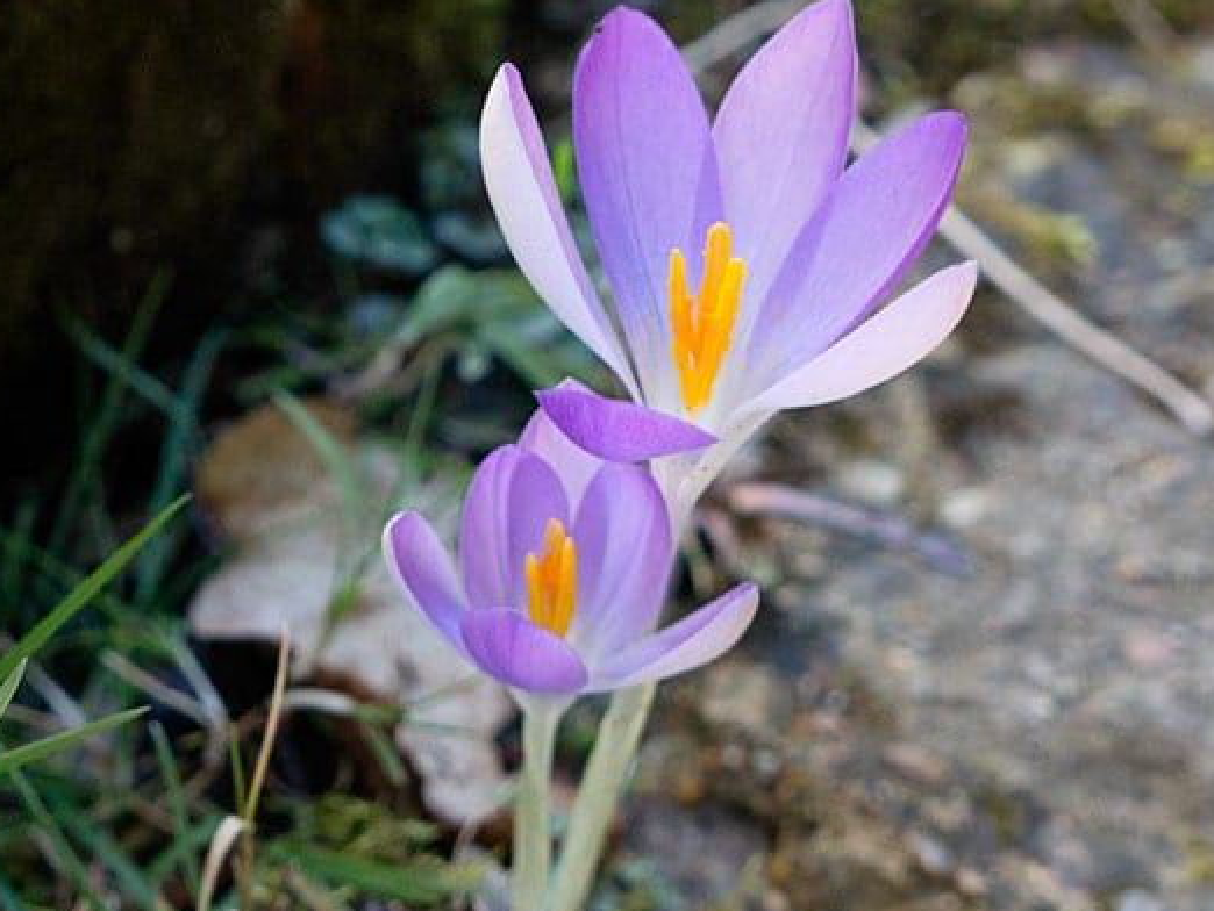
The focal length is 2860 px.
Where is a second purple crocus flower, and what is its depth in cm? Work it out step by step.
Position in the image: (561, 572)
Edge pixels: (398, 517), (738, 637)
Size in pixels = sqrt((738 - 398)**2 + (637 - 517)**2) = 361 px
True size ~ 3.5 cm
Depth = focal length * true size / size in pixels = 2860 * 3.5 / 361 = 27.7 cm
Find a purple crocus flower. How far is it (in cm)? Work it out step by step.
Position in the image: (726, 235)
Edge pixels: (489, 194), (973, 273)
Size in pixels = sqrt((973 - 489)**2 + (273 - 194)**2) = 490 px
True size ~ 4.7 cm
Depth = focal length * true size / size in pixels = 2860 * 4.7 / 490 = 27.4 cm
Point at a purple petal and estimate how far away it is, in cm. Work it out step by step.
Position in the image: (640, 168)
Edge pixels: (631, 10), (650, 377)
Size in pixels = sqrt((650 - 631)**2 + (377 - 10)**2) = 367 px
True size ~ 3.6 cm
Depth = focal length * true size / size in pixels = 2860 * 3.6 / 367 = 28.1 cm
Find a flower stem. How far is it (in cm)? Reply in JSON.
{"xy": [594, 814], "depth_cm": 30.8}
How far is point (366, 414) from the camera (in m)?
0.417
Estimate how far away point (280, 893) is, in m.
0.339
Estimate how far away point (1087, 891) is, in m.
0.372
